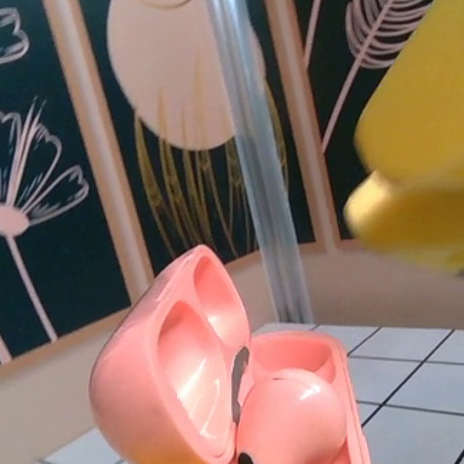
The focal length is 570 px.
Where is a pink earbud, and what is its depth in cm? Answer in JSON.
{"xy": [290, 434], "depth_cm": 7.5}
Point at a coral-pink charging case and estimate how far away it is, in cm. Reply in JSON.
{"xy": [163, 391], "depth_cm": 6.6}
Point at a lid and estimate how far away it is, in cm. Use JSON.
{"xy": [157, 363], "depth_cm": 6.8}
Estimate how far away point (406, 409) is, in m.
0.529
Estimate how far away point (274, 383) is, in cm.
7.9
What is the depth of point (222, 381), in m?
0.085
